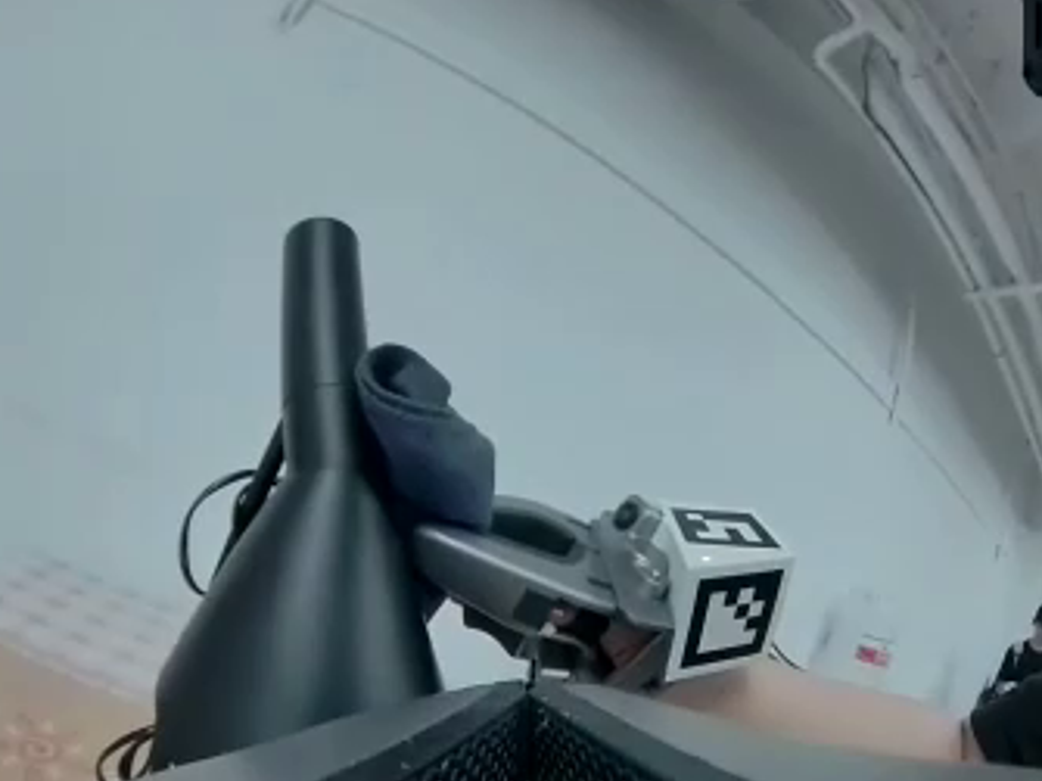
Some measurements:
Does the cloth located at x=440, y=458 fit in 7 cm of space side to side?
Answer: yes
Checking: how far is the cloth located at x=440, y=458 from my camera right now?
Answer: I'd say 20.0 cm.
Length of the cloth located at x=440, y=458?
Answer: I'd put the cloth located at x=440, y=458 at 8.9 cm.
